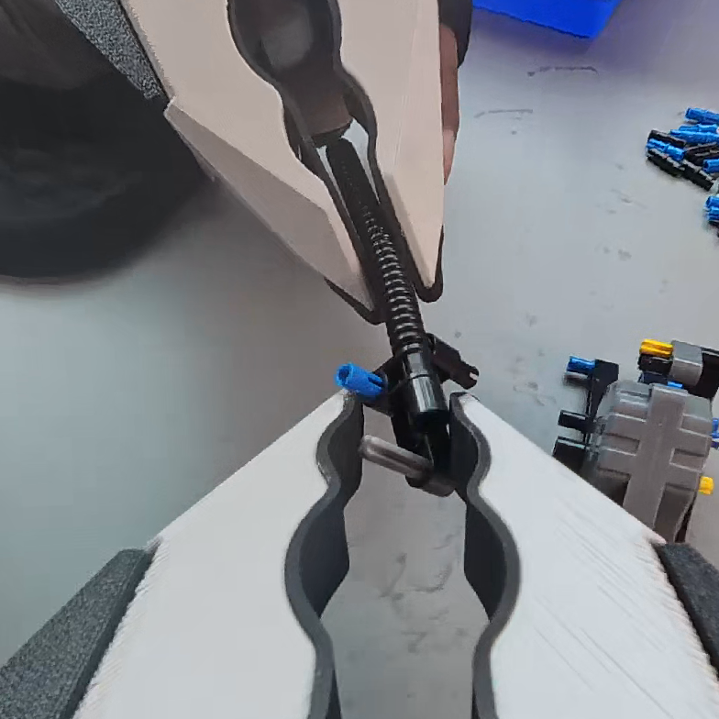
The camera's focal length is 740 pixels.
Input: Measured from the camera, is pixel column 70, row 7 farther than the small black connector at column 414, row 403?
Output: Yes
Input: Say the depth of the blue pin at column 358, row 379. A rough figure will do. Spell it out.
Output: Five inches
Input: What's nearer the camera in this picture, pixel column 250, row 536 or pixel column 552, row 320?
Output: Pixel column 250, row 536
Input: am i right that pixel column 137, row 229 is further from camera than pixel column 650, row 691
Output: Yes
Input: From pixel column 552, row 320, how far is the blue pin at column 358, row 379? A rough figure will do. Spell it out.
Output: Six inches
